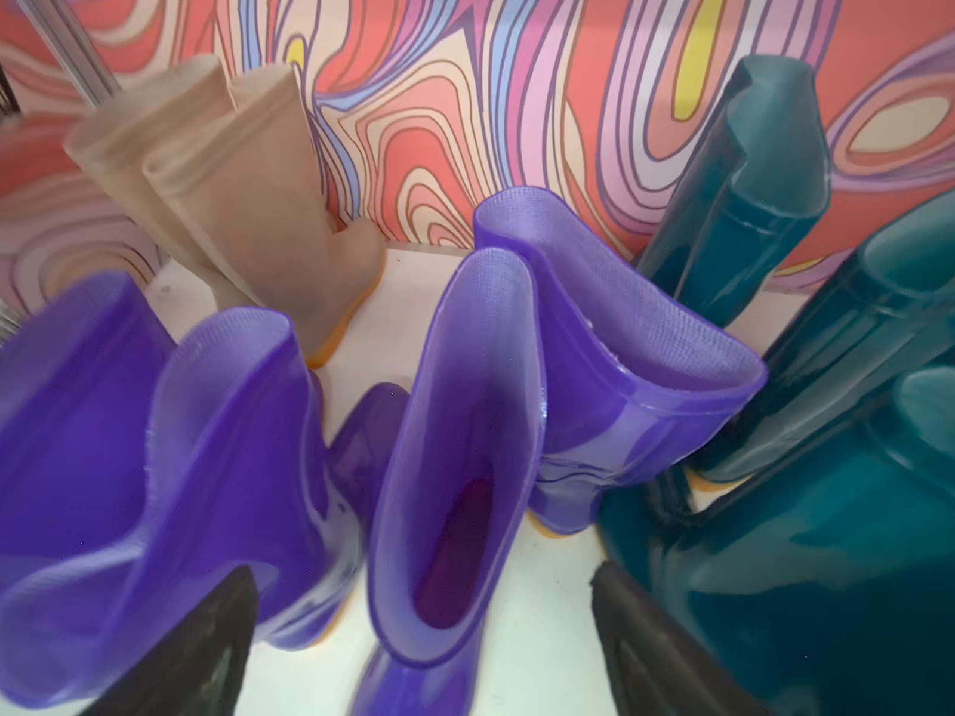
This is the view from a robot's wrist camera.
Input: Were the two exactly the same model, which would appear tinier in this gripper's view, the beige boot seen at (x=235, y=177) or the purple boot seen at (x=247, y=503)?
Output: The beige boot
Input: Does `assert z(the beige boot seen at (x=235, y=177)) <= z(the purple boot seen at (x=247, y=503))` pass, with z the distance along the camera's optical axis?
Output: No
